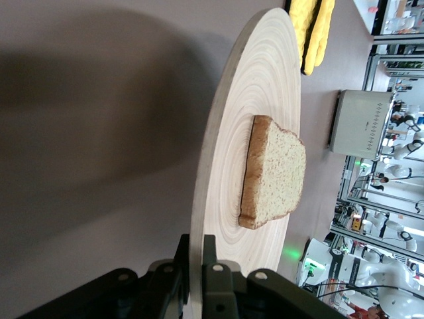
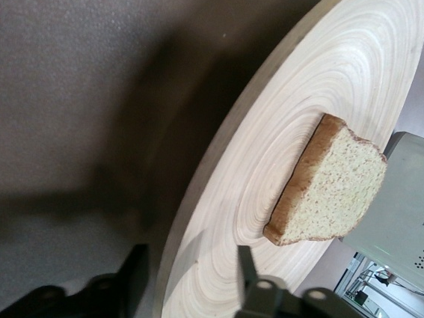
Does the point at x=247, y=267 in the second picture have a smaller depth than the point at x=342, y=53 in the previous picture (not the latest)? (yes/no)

Yes

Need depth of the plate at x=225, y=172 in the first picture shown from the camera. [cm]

21.5

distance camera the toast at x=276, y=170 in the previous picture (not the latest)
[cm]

28.0

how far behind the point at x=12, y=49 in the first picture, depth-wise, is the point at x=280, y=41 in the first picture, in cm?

8.2

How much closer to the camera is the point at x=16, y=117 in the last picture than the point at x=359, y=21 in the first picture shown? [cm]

93.9

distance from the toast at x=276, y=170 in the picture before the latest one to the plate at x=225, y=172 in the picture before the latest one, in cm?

8.7

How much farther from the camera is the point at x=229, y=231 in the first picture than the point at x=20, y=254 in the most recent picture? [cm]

12.3

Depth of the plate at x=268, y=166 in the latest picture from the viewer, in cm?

20.6

